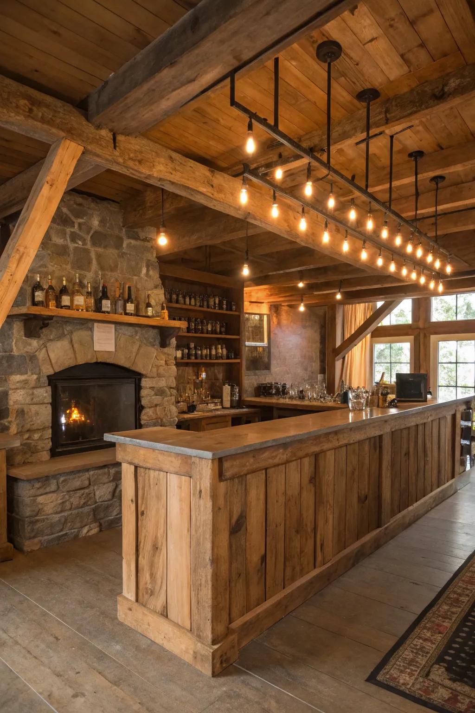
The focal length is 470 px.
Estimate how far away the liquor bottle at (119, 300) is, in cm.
421.5
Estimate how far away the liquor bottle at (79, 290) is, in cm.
386.7
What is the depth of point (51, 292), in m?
3.697
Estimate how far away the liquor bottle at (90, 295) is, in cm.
399.4
